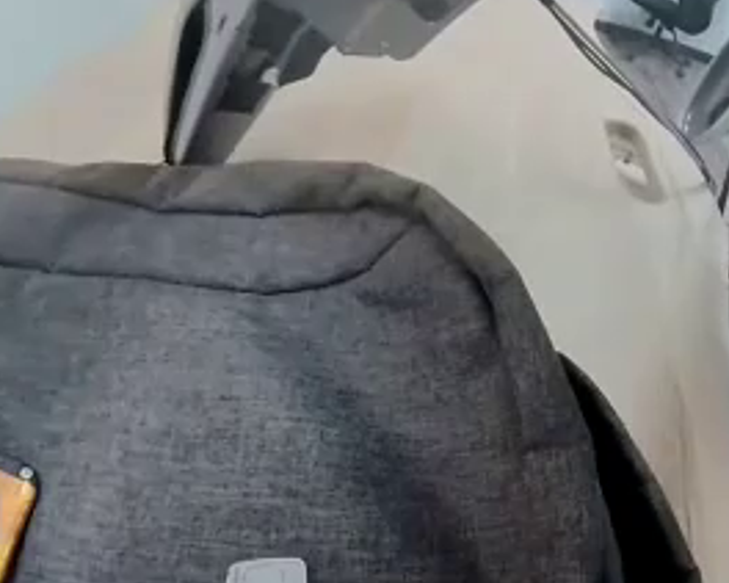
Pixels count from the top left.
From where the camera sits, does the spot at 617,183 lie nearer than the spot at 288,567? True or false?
false
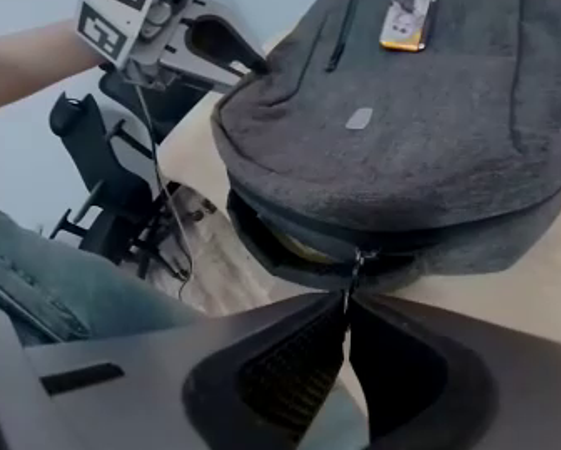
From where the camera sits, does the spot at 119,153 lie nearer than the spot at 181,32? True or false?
false
